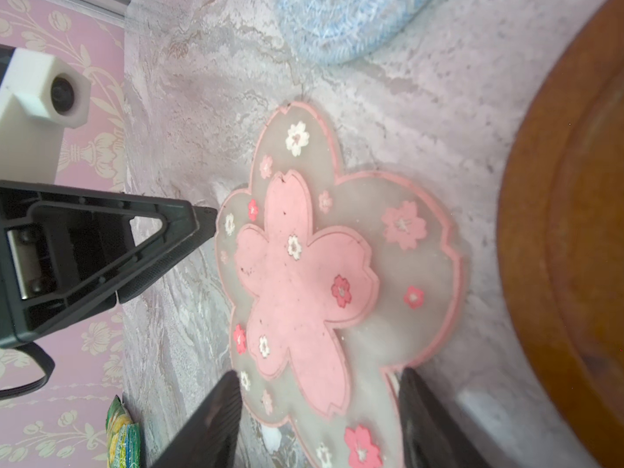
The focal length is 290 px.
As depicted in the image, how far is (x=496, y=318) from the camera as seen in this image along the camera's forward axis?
7.8 centimetres

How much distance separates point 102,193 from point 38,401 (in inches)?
20.22

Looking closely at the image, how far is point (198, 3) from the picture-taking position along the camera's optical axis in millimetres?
208

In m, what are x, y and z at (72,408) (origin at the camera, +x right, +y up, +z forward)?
(-0.384, -0.260, 0.497)

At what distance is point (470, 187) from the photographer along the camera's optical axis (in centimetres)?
8.0

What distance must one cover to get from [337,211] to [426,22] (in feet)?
0.214

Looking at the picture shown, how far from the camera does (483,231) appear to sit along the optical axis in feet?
0.258

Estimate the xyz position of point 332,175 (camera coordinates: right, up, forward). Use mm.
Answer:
(9, 22, 118)

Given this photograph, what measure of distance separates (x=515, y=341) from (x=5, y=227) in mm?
189

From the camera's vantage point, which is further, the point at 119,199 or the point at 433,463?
the point at 119,199

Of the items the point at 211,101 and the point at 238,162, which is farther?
the point at 211,101

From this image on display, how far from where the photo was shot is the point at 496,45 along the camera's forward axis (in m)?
0.073

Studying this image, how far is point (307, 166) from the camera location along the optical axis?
12.9 cm

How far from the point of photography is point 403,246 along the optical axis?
0.096m

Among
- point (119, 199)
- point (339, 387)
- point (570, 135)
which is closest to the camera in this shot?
point (570, 135)

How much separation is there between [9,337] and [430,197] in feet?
0.571

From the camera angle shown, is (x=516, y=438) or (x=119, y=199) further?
(x=119, y=199)

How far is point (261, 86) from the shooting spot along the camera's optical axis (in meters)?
0.153

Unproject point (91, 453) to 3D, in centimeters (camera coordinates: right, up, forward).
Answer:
(-37.4, -34.7, 52.8)

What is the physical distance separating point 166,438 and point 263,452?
0.640 feet

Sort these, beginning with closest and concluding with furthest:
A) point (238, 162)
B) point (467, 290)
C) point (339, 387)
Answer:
1. point (467, 290)
2. point (339, 387)
3. point (238, 162)

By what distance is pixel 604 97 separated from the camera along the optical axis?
52 mm

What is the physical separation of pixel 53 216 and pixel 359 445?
0.164m
